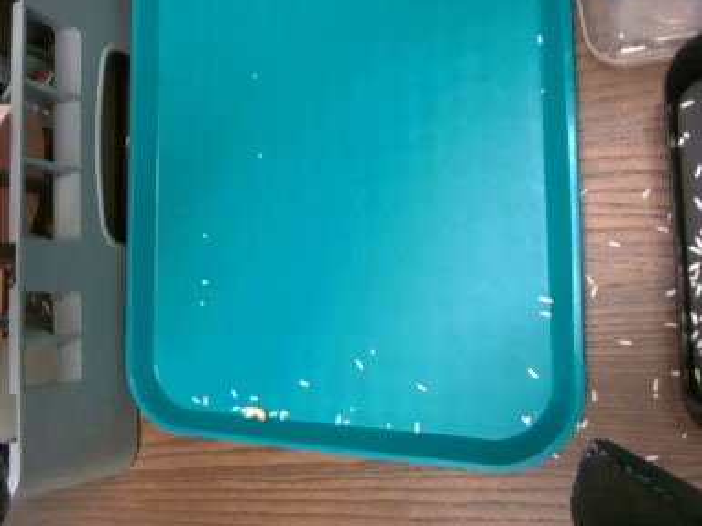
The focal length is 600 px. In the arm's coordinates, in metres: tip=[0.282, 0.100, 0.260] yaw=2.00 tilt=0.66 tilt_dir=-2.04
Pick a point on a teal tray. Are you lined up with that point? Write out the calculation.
Teal tray: at (354, 200)
Going straight down, the gripper lands at: (495, 345)
Gap right in the image ~ -0.084 m
Gap up in the image ~ 0.087 m
Image right, in the arm's axes = (cos(yaw), sin(yaw)) = (cos(2.00), sin(2.00)) = (-0.416, 0.909)
Image up, in the arm's axes = (-sin(yaw), cos(yaw)) = (-0.909, -0.416)
Move = gap right * image right + gap up * image up = -0.084 * (-0.416, 0.909) + 0.087 * (-0.909, -0.416) = (-0.044, -0.113) m
Target = tip + move = (0.282, 0.100) + (-0.044, -0.113) = (0.238, -0.013) m
Length of the move = sqrt((-0.044)**2 + (-0.113)**2) = 0.121 m
Lined up (within 0.02 m)? 0.121 >= 0.02, so no
